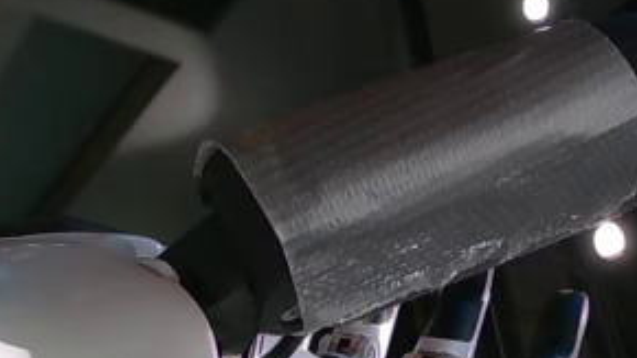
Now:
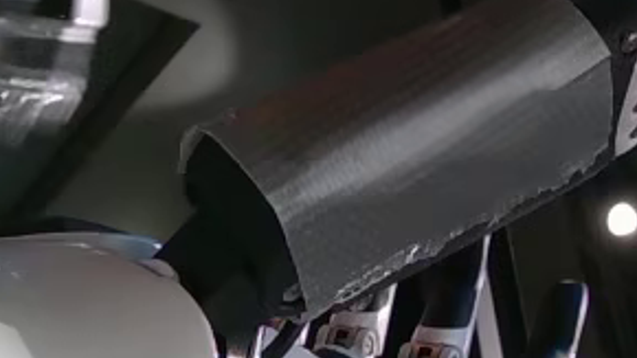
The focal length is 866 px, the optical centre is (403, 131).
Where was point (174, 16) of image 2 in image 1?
[155, 56]
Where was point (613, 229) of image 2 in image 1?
[601, 250]
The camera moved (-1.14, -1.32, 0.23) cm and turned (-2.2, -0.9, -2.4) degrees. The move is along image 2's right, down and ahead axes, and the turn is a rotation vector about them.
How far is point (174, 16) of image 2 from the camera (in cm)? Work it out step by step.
Same point in image 1: (155, 56)
Lens distortion: small
With the camera's turn undone = (155, 56) rotated by (2.2, 0.9, 2.4) degrees = (173, 13)
Shift in y = 13 − 16 = -3 px, too small to triangulate
Depth by eye ≈ 409.6 cm
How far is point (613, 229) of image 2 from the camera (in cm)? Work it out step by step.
Same point in image 1: (601, 250)
Lens distortion: small
With the camera's turn undone = (601, 250) rotated by (2.2, 0.9, 2.4) degrees = (610, 225)
Shift in y = 225 − 229 = -4 px, too small to triangulate
Depth by eye ≈ 358.2 cm
